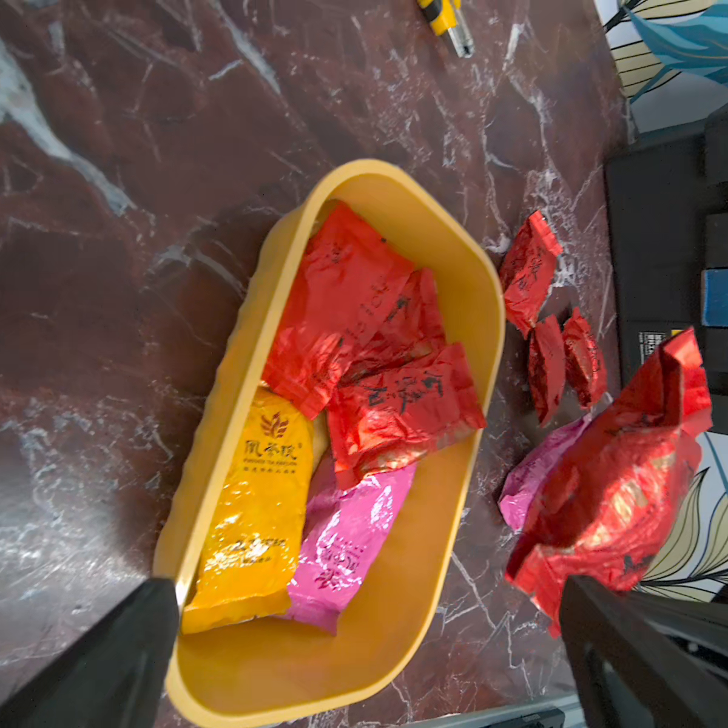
Give the straight-line distance between the pink sachet near column 520, row 478 and the tool tip. Tell me briefly. 35.3 cm from the fingertips.
